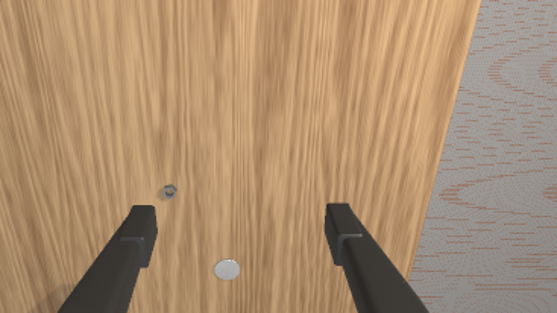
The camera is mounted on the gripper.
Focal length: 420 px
Gripper-to-coin alignment offset, please.
Options: left: 0.011 m / down: 0.147 m | left: 0.011 m / up: 0.147 m
left: 0.011 m / down: 0.147 m
Gripper-to-spot at pixel <378, 11> alignment offset, please.
Options: left: 0.089 m / up: 0.061 m | left: 0.089 m / down: 0.061 m | right: 0.089 m / down: 0.061 m | right: 0.089 m / up: 0.061 m
right: 0.089 m / up: 0.061 m
How far is the nut from me, looking through this camera?
Options: 0.100 m | 0.323 m | 0.579 m | 0.180 m
0.323 m
Relative to where the hand is now, is the nut left or right?
Options: right | left
left
